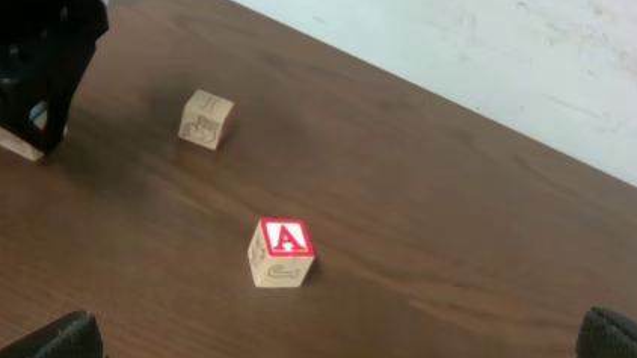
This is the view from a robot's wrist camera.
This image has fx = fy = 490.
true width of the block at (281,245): 4.0 centimetres
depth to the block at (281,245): 28.8 centimetres
